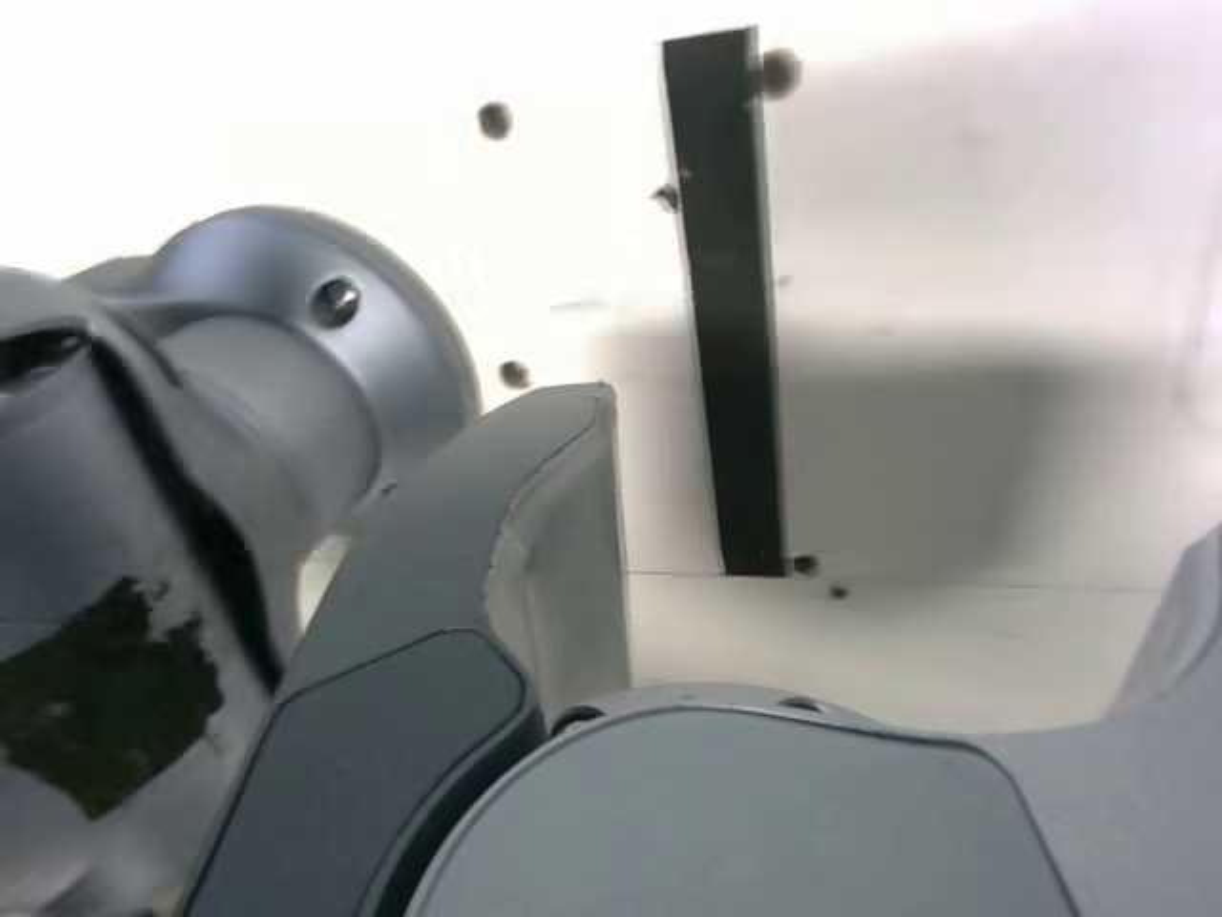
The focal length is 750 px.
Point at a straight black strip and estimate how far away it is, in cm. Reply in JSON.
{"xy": [711, 67], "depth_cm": 15.9}
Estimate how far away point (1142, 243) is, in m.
0.16
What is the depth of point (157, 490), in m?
0.14
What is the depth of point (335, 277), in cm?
19.7
